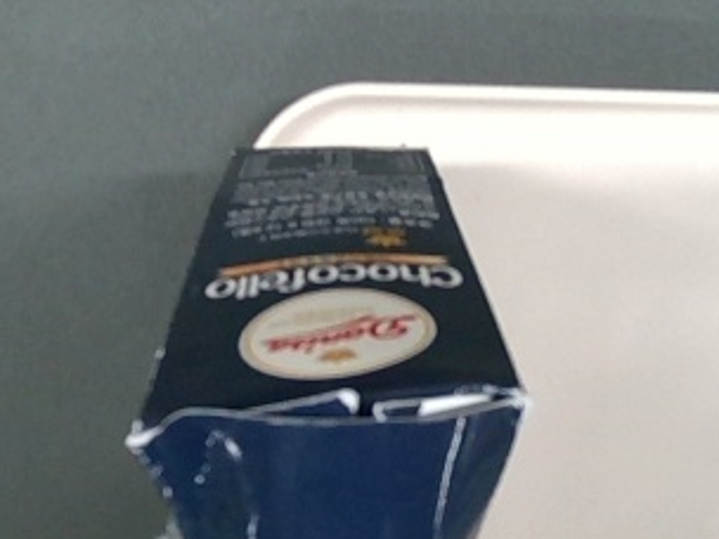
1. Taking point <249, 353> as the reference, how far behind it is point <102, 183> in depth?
12.7 centimeters
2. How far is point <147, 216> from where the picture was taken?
24.1 centimeters
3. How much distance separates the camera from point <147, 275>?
24.5 centimeters
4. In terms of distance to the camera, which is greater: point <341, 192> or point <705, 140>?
point <705, 140>
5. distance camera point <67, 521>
26.5 centimeters
